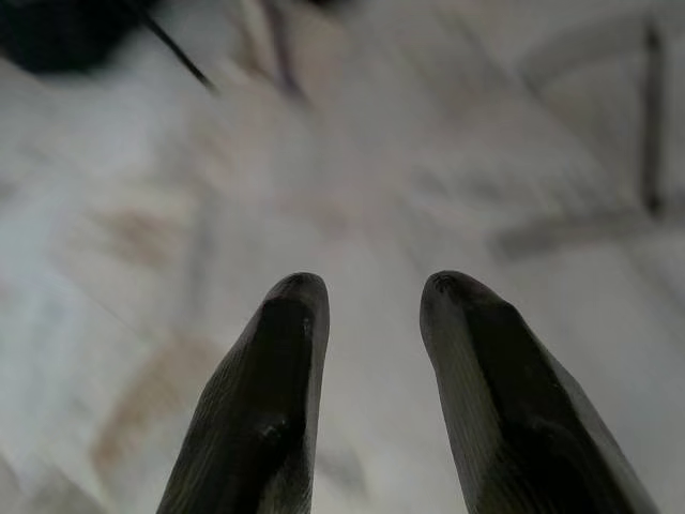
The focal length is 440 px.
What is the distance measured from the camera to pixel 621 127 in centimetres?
86.7

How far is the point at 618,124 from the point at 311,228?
2.141 feet

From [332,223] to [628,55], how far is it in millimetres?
728

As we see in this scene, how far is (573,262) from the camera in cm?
81.5

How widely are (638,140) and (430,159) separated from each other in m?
0.401

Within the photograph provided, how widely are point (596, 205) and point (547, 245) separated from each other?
0.414ft

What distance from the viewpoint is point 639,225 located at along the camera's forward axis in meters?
0.817

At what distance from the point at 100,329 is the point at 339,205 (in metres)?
0.581

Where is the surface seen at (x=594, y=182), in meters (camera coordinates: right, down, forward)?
(0.479, -0.151, 0.842)

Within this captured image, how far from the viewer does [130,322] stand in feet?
3.031

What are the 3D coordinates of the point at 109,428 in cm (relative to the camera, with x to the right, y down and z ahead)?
(-45.6, 32.4, 83.7)

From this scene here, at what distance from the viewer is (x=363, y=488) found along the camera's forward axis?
2.280ft

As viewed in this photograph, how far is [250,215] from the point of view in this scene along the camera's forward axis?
0.978 m

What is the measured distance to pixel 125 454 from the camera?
31.95 inches

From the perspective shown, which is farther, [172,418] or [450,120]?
[450,120]

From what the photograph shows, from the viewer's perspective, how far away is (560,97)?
0.923m

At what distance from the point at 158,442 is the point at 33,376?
356 millimetres

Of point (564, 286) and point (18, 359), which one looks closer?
point (564, 286)

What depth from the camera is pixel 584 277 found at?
81.1 cm

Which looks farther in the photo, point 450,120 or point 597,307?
point 450,120

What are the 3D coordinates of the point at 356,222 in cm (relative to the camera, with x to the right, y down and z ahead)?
(2.1, -7.8, 90.2)
